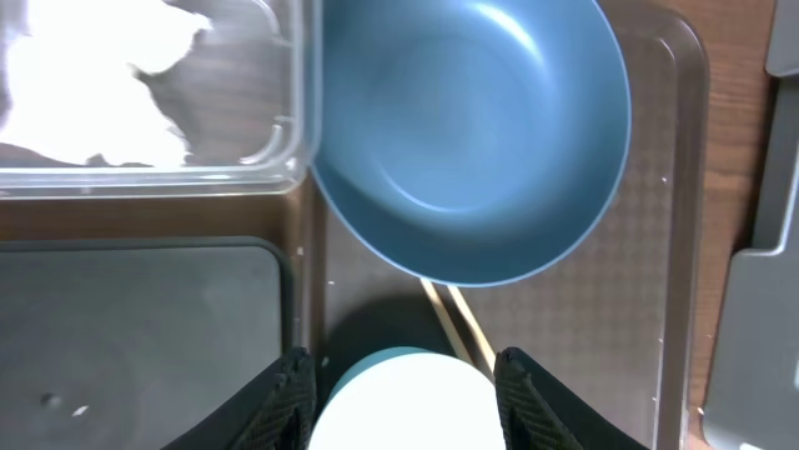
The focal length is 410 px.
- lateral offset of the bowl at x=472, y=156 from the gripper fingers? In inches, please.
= 1.9 to the right
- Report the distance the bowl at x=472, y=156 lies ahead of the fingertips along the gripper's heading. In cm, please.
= 19.9
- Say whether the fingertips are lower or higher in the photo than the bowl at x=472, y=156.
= lower
